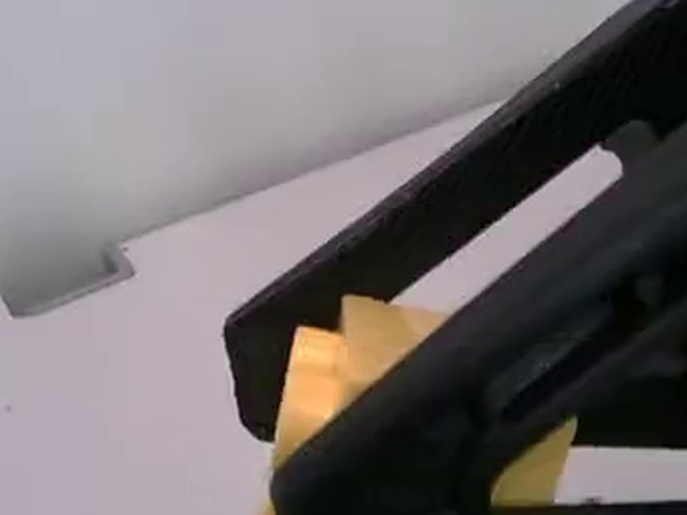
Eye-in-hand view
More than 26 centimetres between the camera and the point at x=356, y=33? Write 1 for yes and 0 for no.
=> 1
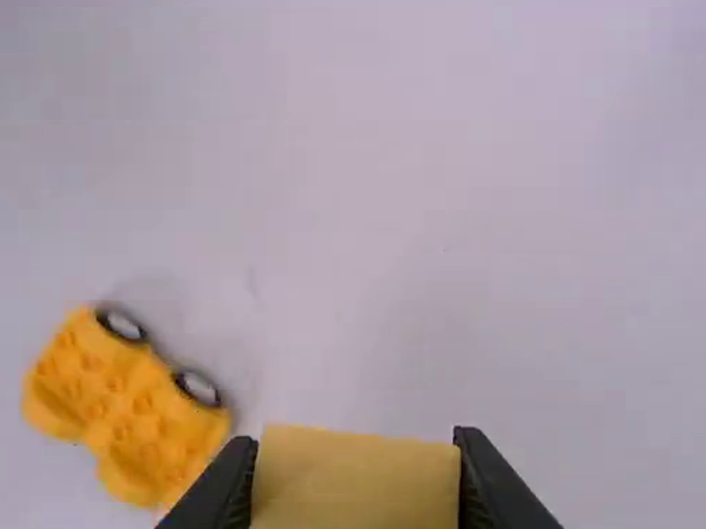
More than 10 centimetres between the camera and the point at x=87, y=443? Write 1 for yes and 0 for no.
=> 1
